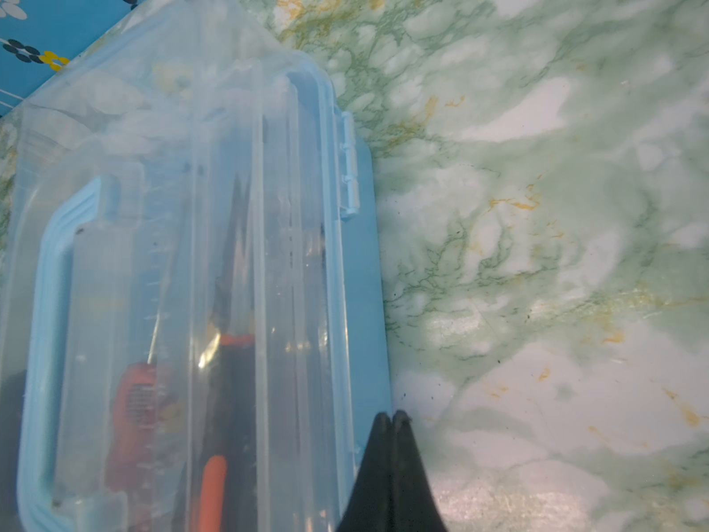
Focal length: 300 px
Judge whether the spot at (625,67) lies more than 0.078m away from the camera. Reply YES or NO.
YES.
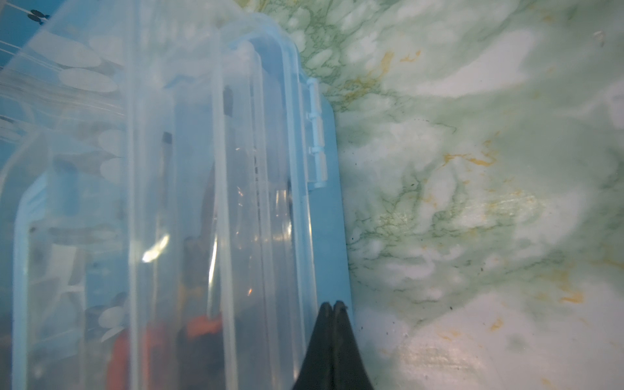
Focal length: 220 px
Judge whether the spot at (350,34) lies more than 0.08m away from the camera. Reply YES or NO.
YES.
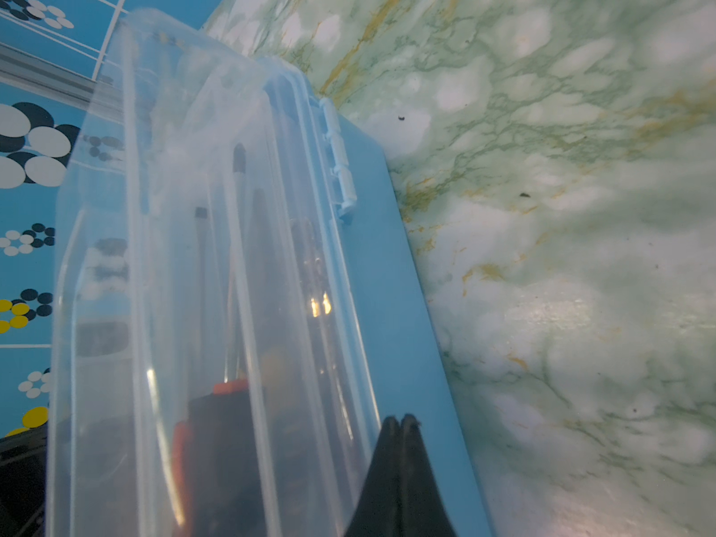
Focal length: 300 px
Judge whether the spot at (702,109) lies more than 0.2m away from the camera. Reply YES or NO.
NO.
